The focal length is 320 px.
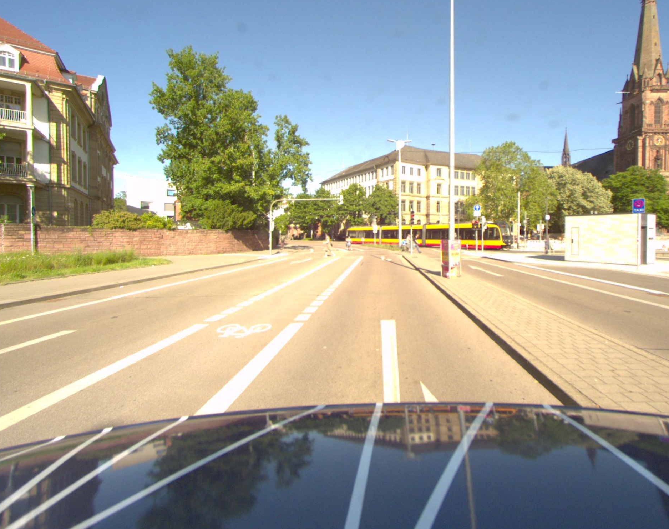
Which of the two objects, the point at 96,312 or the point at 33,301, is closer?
the point at 96,312

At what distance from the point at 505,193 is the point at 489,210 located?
6.26 meters

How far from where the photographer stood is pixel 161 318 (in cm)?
801

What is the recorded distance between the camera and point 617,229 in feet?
51.2

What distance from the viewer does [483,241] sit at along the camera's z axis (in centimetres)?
3655

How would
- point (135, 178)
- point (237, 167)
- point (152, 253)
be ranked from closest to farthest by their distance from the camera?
point (152, 253), point (237, 167), point (135, 178)

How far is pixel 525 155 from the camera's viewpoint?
2282 inches

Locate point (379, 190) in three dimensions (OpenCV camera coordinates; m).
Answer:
(10.25, -15.99, 68.54)

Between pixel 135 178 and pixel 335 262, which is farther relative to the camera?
pixel 135 178

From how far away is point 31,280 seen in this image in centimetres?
1337

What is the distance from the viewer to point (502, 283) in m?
10.7

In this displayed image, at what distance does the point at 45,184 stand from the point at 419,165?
65.9 m

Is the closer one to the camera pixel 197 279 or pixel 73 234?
pixel 197 279

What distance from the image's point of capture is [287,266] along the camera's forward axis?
19.7 metres

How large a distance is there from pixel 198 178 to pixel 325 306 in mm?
32779

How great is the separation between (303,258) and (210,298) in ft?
55.2

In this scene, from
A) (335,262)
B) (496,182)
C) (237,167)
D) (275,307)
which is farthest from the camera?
(496,182)

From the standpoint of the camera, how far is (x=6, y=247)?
73.5 ft

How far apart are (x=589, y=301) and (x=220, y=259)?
2400 centimetres

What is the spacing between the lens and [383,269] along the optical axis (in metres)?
16.5

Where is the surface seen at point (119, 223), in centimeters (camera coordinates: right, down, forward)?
(-1506, -303, 2567)

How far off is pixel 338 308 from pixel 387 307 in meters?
1.17

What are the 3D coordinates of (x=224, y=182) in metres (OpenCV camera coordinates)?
(-12.11, -9.41, 38.54)
